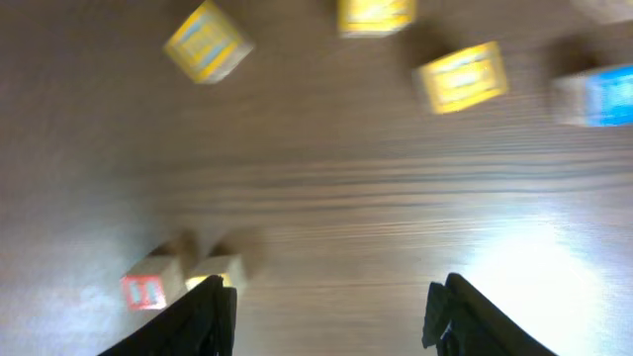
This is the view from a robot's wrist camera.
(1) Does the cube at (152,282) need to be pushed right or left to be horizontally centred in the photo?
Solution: Right.
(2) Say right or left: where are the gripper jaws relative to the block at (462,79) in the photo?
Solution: Left.
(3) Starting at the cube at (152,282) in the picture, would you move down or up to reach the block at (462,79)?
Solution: Up.
